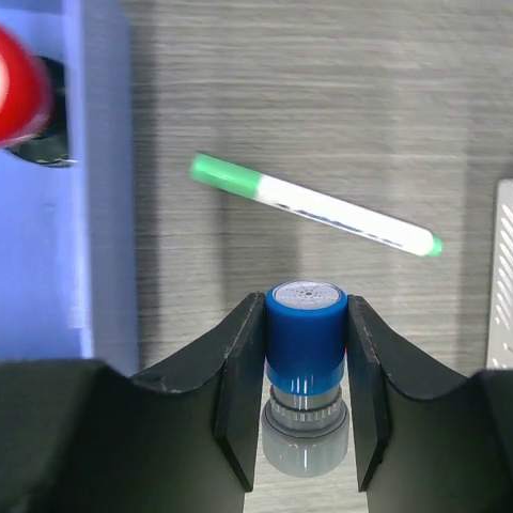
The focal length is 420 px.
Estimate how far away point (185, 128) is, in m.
0.19
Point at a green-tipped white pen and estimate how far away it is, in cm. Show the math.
Position in the image: (313, 206)
Edges: (191, 164), (441, 248)
Apparent size = √((441 − 191)² + (248 − 164)²) = 264 px
Actual size ≈ 12.5 cm
Distance = focal length × actual size ÷ apparent size = 420 × 12.5 ÷ 264 = 19.9 cm
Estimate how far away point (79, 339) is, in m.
0.19
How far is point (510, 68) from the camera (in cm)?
20.5
